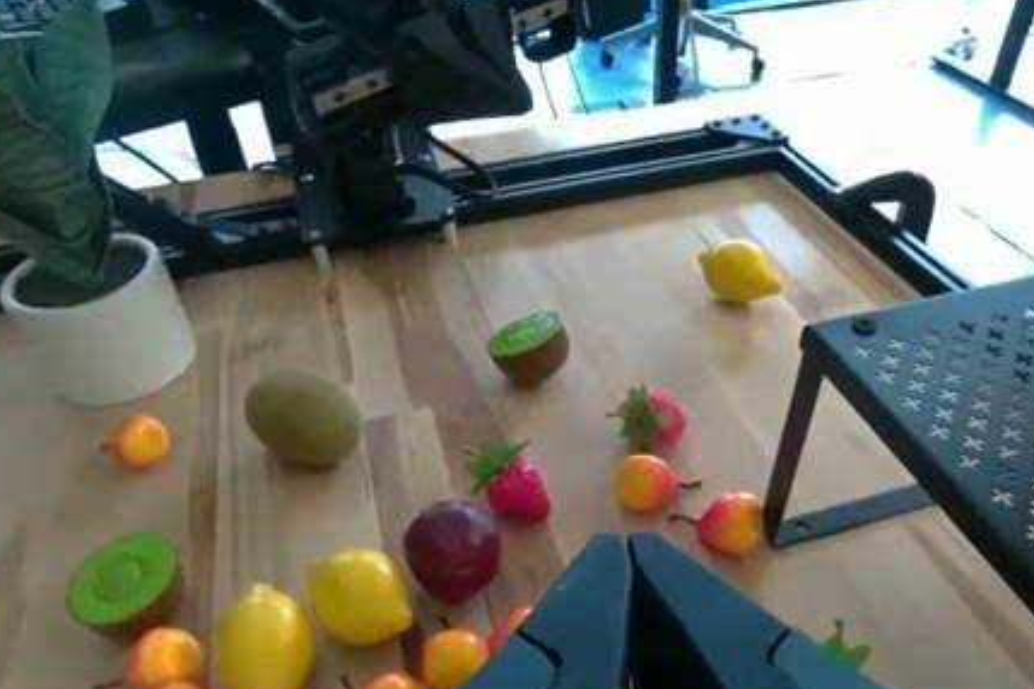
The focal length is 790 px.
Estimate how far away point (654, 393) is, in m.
0.499
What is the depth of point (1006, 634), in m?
0.362
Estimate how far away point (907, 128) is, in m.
2.767
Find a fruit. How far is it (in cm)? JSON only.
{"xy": [362, 610], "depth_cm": 35.2}
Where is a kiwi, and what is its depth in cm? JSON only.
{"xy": [126, 584], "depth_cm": 36.6}
